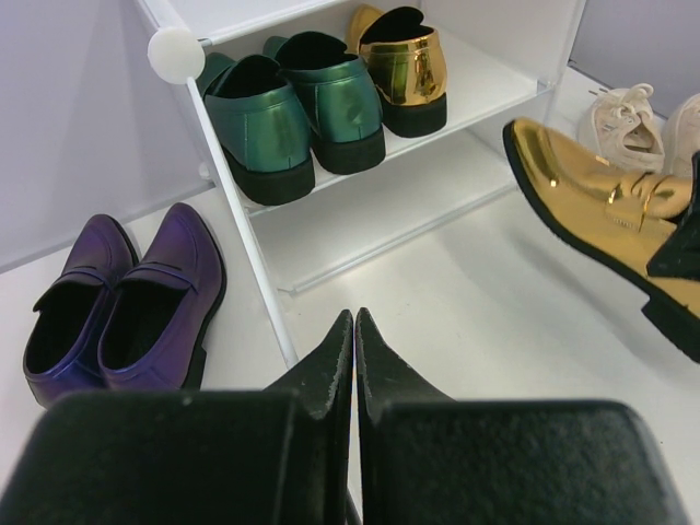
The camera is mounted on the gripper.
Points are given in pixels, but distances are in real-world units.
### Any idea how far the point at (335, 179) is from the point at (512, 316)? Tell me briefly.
About 264 millimeters, straight-line.

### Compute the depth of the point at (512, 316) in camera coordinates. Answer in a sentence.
I'd say 512 millimeters.

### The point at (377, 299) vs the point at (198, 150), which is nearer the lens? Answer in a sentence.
The closer one is the point at (377, 299).

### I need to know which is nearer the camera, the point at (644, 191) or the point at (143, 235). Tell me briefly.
The point at (644, 191), by the look of it.

